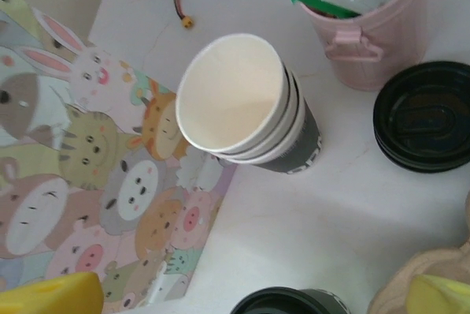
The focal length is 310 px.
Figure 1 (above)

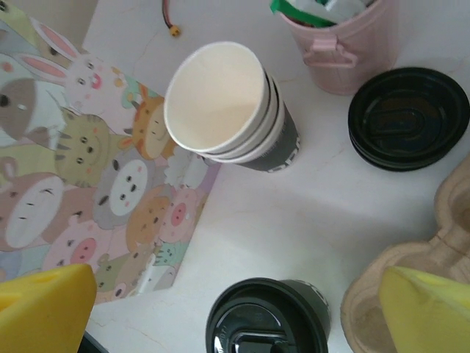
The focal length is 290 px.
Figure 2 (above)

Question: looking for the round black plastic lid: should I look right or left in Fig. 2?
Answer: Right

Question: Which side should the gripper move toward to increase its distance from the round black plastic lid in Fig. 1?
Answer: Left

